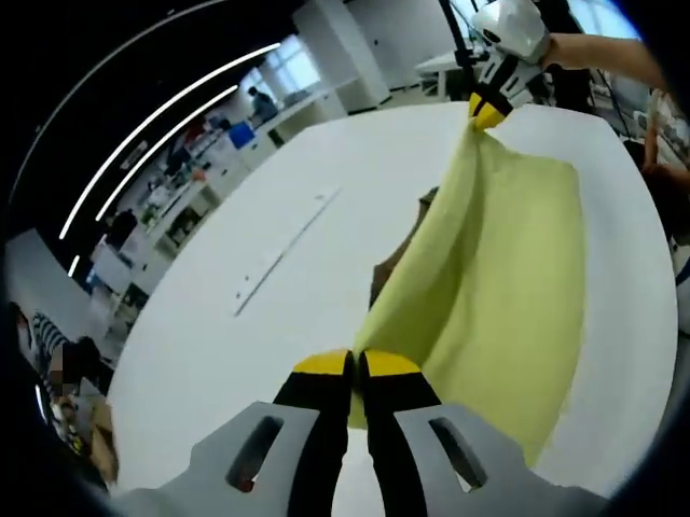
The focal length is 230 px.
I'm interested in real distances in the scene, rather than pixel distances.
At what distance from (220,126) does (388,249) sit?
16.830ft

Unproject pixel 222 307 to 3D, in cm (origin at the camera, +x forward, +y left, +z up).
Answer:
(34.5, 22.9, -9.3)

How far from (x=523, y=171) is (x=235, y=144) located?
8.159 feet

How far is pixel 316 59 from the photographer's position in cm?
296.6

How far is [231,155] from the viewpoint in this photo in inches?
74.48

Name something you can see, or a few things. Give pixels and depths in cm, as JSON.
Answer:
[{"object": "white table", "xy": [270, 215], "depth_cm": 47.7}]

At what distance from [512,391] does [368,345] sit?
0.117m

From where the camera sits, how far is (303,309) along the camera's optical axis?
266 mm

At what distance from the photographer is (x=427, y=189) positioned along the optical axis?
30.9 centimetres

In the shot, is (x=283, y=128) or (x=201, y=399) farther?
(x=283, y=128)

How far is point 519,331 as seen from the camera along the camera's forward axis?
0.445 ft

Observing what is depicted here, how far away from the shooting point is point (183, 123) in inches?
134.84

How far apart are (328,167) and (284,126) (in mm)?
3018

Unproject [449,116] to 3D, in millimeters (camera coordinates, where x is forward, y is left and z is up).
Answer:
(449, -231, 334)

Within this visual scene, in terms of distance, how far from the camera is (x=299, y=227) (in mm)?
386

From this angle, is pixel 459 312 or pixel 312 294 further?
pixel 312 294

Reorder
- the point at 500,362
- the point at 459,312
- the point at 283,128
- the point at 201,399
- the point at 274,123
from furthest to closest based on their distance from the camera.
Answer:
1. the point at 283,128
2. the point at 274,123
3. the point at 201,399
4. the point at 459,312
5. the point at 500,362

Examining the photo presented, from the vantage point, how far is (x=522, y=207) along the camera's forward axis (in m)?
0.186
